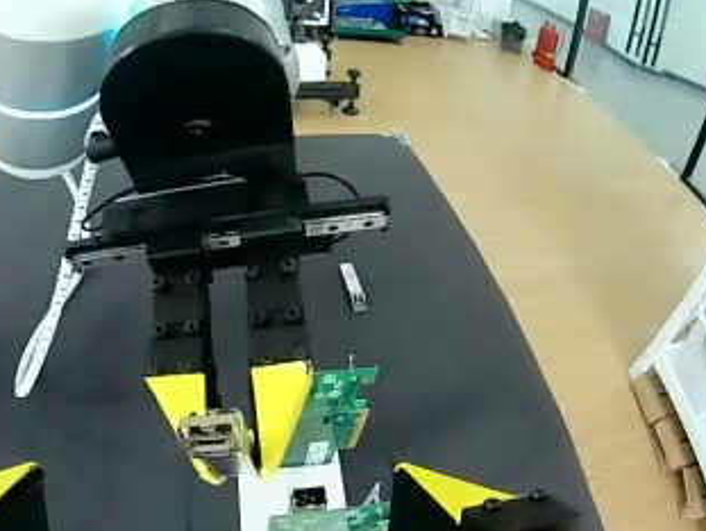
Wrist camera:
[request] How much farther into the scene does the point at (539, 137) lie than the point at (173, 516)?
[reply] roughly 240.6 cm
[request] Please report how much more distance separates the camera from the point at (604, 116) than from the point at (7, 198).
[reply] roughly 274.7 cm
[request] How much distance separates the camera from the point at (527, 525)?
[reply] roughly 7.0 cm
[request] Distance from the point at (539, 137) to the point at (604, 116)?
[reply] roughly 112.4 cm
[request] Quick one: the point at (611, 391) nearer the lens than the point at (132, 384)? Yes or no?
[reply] no
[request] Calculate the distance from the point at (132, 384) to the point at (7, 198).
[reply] roughly 38.8 cm
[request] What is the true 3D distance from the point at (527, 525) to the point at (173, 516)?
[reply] roughly 31.3 cm
